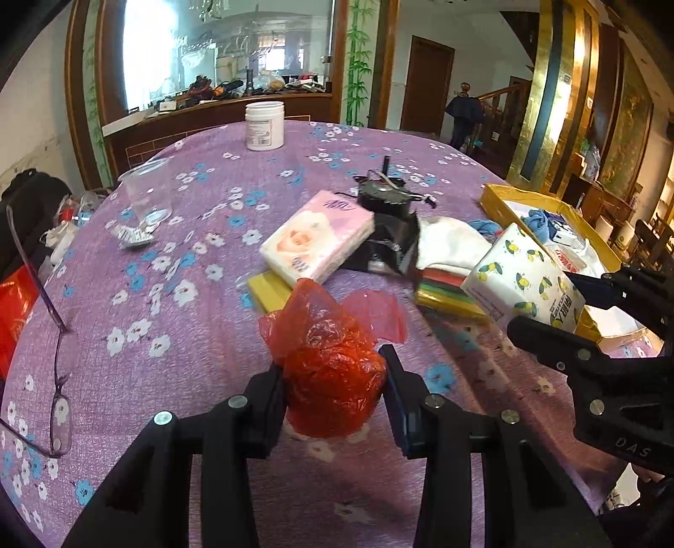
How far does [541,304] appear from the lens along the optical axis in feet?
0.345

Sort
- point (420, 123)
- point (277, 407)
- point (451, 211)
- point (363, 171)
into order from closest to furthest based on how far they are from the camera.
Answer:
1. point (277, 407)
2. point (451, 211)
3. point (363, 171)
4. point (420, 123)

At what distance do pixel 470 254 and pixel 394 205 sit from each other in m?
0.084

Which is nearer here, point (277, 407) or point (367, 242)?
point (277, 407)

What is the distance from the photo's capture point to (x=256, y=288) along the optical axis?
0.641 feet

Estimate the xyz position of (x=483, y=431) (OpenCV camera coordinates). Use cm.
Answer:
(4.7, 4.7, 6.3)

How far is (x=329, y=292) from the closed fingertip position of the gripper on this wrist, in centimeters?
9.0

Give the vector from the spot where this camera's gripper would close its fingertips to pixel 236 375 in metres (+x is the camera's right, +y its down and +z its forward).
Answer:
(-0.066, 0.026, 0.026)

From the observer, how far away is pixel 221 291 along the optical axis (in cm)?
20.9

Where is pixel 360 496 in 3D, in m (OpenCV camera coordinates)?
(0.014, 0.117, 0.106)

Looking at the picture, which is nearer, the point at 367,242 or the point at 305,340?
the point at 305,340

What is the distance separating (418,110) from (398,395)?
17.508ft

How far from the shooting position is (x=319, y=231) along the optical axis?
0.188 meters

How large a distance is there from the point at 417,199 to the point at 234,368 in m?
0.222

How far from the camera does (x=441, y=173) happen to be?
0.478m

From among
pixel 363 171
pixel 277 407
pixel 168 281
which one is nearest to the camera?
pixel 277 407

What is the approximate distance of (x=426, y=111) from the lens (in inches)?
155.94

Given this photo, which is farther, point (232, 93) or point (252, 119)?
point (232, 93)

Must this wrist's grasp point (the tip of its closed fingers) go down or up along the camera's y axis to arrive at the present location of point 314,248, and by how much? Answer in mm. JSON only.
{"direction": "up", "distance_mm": 60}

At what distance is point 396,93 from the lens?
3.675 meters

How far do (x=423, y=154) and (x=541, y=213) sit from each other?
371 millimetres

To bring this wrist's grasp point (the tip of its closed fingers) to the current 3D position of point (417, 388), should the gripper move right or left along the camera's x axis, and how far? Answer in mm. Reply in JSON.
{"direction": "right", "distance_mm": 30}

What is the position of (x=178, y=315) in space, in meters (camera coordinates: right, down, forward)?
(-0.126, 0.025, 0.178)

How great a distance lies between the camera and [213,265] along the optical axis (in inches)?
8.95

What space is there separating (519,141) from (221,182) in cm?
241.6

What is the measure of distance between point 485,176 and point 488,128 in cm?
334.7

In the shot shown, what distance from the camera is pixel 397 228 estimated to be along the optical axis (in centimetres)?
21.0
